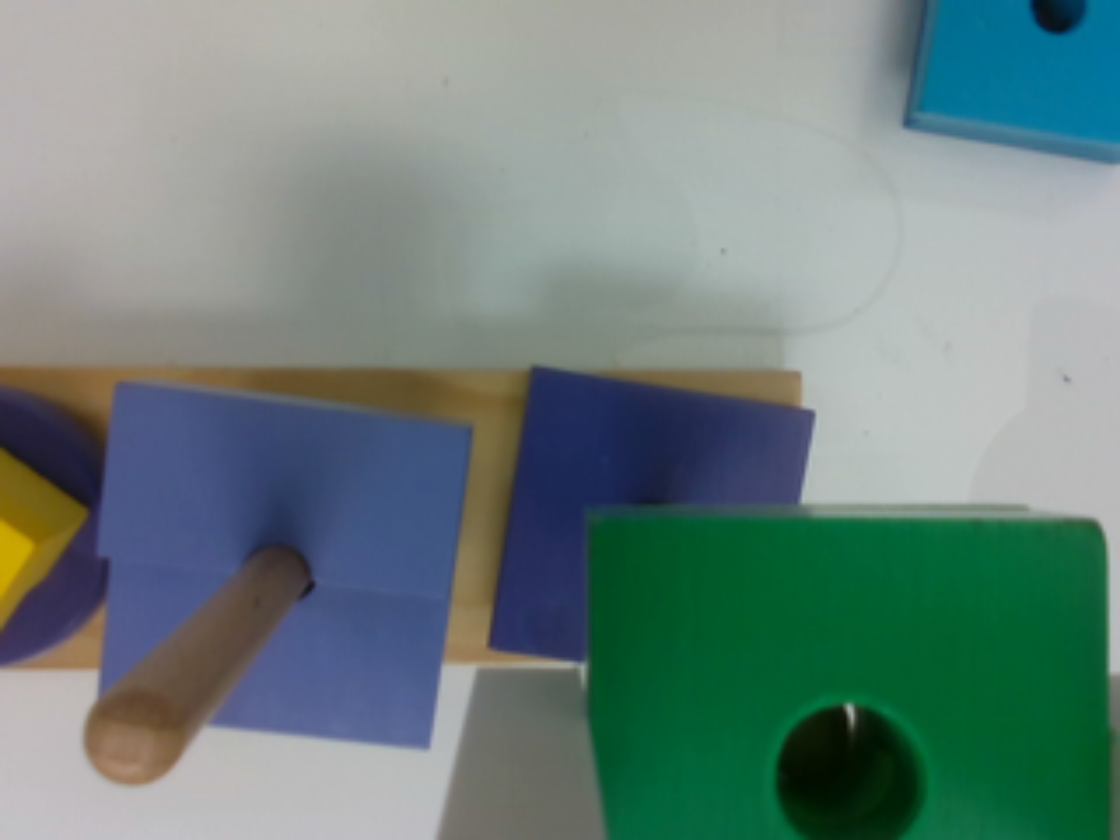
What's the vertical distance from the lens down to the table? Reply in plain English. The lens's height over the table is 32cm.
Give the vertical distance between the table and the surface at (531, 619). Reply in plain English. The surface at (531, 619) is 3cm above the table.
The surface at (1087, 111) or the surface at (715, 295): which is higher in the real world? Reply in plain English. Of the surface at (1087, 111) and the surface at (715, 295), the surface at (1087, 111) is higher.
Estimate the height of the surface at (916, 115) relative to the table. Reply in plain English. Relative to the table, the height of the surface at (916, 115) is 2cm.
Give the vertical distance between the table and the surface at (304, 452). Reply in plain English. The surface at (304, 452) is 9cm above the table.
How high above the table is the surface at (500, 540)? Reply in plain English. The surface at (500, 540) is 2cm above the table.
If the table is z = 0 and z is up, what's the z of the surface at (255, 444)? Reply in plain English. Relative to the table, the height of the surface at (255, 444) is 9cm.
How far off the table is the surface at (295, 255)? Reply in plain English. The surface at (295, 255) is 0cm above the table.
